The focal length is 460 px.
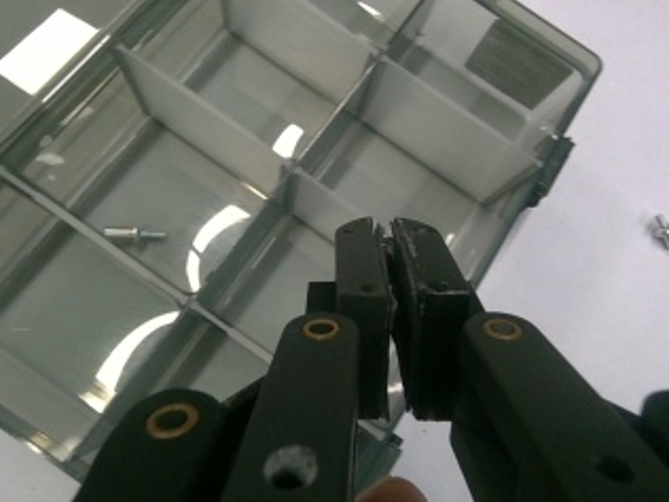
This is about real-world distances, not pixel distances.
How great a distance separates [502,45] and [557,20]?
6.5 cm

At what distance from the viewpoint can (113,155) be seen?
0.557 feet

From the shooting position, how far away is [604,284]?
190 millimetres

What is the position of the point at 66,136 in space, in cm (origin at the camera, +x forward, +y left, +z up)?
(16.8, 9.8, 4.2)

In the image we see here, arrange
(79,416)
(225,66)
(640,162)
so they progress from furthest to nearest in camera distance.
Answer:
(640,162) → (225,66) → (79,416)

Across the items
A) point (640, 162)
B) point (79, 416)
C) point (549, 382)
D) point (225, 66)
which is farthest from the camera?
point (640, 162)

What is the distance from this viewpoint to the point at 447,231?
7.20 inches

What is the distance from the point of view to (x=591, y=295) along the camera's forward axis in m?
0.19

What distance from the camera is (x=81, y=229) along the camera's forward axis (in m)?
0.15

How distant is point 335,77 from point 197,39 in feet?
0.20

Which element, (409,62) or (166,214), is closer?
(166,214)

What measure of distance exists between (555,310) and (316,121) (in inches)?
4.83

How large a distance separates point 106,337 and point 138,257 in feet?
0.10

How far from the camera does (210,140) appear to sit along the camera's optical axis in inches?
6.23

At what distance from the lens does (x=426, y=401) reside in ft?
0.27

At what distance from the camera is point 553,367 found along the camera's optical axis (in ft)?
0.21

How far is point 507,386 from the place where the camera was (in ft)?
0.20

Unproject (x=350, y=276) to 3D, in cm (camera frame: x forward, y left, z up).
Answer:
(8.4, -0.3, -0.5)

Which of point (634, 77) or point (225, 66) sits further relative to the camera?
point (634, 77)

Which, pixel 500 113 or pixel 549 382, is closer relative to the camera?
pixel 549 382

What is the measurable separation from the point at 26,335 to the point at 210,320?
61 millimetres

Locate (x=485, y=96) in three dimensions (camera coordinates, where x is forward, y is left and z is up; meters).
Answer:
(0.198, -0.065, 0.067)

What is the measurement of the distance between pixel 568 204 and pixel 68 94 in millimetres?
189
